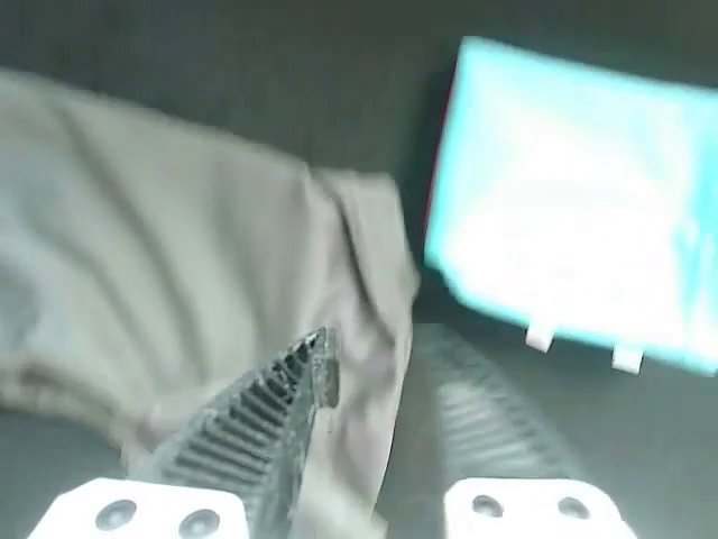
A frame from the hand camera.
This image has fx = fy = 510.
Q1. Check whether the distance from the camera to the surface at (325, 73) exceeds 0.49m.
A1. No

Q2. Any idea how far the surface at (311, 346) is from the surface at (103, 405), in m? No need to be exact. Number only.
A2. 0.17

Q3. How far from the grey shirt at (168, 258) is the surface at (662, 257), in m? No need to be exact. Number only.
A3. 0.25

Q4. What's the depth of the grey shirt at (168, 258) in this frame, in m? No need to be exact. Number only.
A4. 0.26

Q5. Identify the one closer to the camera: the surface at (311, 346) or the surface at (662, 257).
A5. surface at (311, 346)

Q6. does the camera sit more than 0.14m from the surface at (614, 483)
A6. Yes

